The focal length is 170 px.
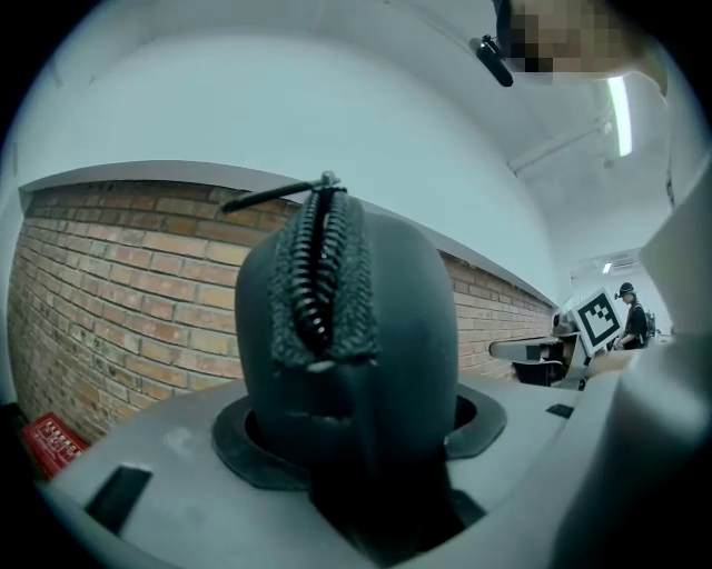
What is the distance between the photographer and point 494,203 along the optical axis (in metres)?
0.752

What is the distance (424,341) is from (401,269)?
0.115ft

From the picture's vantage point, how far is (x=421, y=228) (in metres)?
0.487

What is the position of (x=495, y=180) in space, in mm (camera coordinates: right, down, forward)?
(929, -704, 860)

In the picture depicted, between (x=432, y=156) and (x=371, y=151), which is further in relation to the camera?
(x=432, y=156)

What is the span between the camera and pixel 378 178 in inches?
16.83

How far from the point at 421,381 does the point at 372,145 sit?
0.606 meters

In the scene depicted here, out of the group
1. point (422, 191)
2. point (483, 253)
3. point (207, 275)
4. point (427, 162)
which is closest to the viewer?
point (207, 275)

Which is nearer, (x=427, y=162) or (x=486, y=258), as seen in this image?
(x=427, y=162)

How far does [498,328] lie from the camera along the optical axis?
2.751 feet

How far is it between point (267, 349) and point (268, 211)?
49.0 centimetres

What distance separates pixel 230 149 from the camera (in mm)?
275

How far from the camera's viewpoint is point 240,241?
395 millimetres

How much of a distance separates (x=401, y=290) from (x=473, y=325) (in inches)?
34.29

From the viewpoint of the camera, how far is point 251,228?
0.410 m

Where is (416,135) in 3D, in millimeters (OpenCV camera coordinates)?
(239, -625, 553)

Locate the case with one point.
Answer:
[367,335]

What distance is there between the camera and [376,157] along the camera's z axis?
43.8 centimetres
